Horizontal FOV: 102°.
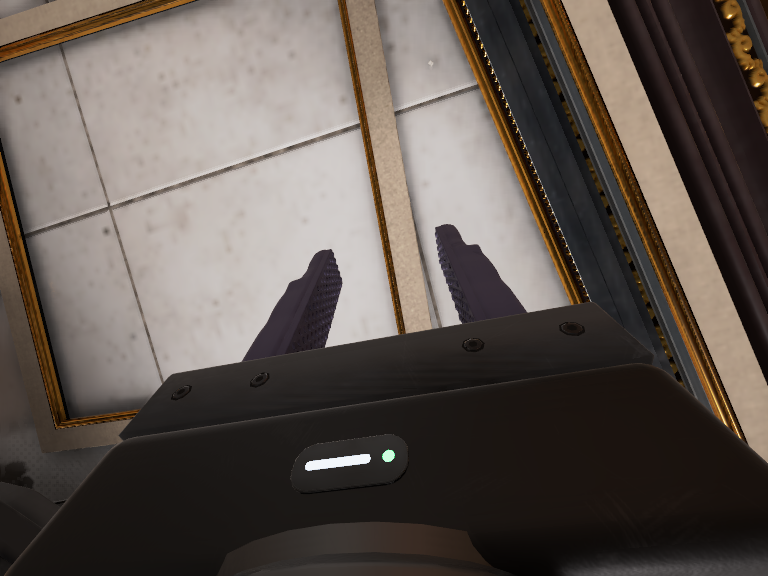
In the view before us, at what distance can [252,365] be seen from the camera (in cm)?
7.9

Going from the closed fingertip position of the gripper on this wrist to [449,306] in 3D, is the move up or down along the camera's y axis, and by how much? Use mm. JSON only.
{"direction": "down", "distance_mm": 36}

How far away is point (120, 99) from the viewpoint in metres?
0.31

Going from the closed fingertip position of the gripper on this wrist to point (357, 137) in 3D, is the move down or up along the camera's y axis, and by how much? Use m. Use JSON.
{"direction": "up", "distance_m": 0.121}

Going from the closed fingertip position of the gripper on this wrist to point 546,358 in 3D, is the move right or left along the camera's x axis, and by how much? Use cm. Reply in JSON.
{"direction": "right", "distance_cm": 3.0}

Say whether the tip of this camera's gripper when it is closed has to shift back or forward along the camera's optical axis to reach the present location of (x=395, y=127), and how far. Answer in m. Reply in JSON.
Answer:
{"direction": "forward", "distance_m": 0.086}

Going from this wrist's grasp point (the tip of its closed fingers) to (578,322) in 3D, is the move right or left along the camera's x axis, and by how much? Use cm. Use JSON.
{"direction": "right", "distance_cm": 4.0}

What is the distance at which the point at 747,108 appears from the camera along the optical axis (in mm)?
207

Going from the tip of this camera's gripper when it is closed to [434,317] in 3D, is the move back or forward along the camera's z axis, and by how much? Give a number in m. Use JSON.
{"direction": "forward", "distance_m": 0.109}

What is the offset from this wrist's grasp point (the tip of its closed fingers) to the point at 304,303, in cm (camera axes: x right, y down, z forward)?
(-3.5, 2.5, -5.7)

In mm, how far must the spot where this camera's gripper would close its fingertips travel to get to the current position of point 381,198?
111

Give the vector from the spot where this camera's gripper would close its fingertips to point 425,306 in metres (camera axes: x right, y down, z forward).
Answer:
(0.036, 0.036, 0.095)

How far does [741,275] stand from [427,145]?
24.8cm

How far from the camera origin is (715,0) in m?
0.20

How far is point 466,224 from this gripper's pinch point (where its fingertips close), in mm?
130

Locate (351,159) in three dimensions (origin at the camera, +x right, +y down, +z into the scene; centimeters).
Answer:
(-3.1, -12.1, 29.0)

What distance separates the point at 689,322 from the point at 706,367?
0.108 feet

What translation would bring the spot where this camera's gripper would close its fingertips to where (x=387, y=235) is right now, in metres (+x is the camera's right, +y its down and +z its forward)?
(0.002, -0.028, 0.094)

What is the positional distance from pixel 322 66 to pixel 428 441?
337mm

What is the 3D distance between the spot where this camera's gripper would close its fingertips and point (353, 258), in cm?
11.7
